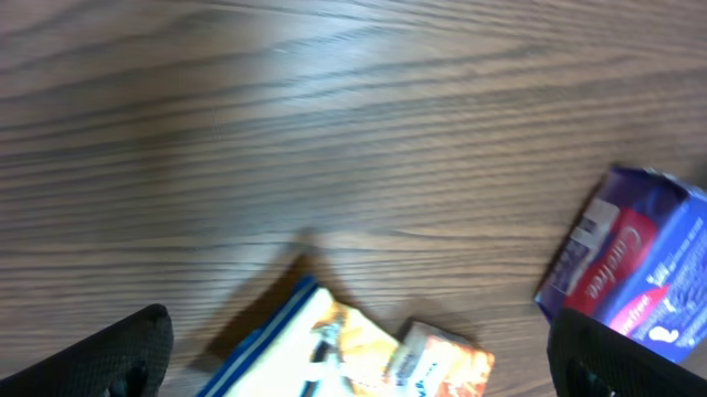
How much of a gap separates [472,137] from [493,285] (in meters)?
0.121

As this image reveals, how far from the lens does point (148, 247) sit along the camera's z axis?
20.0 cm

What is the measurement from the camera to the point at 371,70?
0.196 m

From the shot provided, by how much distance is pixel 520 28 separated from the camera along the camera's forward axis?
0.208 m

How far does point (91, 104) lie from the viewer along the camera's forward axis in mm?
169

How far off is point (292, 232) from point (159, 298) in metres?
0.087

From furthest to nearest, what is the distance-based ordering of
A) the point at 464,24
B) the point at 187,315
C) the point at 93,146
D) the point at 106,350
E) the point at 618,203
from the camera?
1. the point at 618,203
2. the point at 187,315
3. the point at 464,24
4. the point at 93,146
5. the point at 106,350

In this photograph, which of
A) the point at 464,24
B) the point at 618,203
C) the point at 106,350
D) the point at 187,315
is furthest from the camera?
the point at 618,203

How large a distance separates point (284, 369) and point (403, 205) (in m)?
0.119

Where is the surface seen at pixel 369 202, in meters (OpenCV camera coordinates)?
(0.009, 0.002, 0.224)

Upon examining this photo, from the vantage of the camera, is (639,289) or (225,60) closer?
(225,60)

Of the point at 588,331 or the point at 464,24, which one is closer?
the point at 588,331

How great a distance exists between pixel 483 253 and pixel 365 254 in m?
0.090

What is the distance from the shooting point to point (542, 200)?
258 mm

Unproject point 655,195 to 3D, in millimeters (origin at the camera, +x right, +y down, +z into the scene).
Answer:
(195, -2, 230)

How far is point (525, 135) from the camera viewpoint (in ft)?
0.770

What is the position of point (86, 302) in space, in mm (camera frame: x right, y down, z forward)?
(-153, 59, 202)

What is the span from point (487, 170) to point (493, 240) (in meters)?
0.056

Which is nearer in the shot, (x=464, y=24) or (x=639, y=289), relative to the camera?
(x=464, y=24)

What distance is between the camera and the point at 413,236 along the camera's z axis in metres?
0.241

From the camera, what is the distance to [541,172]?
0.249 m

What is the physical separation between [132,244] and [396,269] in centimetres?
16.1

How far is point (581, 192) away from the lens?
0.265 m
